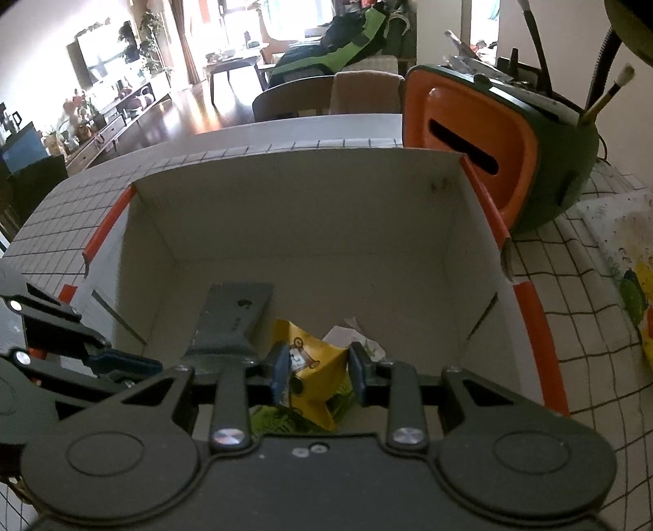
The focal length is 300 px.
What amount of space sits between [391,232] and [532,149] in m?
0.139

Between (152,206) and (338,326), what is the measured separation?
0.641 feet

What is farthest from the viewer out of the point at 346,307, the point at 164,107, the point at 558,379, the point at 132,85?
the point at 164,107

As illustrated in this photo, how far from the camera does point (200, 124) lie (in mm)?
2563

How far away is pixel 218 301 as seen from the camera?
0.816 feet

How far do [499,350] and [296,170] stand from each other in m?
0.182

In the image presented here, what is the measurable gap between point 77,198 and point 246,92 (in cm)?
323.8

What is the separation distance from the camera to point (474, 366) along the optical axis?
0.174 m

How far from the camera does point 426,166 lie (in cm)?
20.3

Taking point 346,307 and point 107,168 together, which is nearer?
point 346,307

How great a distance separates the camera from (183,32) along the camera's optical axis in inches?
117.97

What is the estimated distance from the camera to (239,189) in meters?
0.232

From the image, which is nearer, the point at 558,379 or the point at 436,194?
the point at 558,379

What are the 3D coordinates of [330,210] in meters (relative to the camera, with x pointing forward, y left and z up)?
(0.241, -0.007, 0.053)

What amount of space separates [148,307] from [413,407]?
0.844 ft

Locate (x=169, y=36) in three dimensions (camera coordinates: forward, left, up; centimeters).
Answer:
(292.6, 218.6, 346.5)

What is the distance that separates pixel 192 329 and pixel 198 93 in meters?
4.281

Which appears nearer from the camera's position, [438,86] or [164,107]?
[438,86]

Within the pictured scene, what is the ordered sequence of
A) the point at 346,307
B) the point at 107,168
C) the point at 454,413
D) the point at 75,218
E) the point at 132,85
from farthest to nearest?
the point at 132,85
the point at 107,168
the point at 75,218
the point at 346,307
the point at 454,413

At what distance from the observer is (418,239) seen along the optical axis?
0.822 feet

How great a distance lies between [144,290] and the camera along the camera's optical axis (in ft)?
0.798

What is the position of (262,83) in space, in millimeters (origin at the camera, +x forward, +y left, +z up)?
(3001, 696, 2267)

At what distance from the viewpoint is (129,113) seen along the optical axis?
264.1 cm
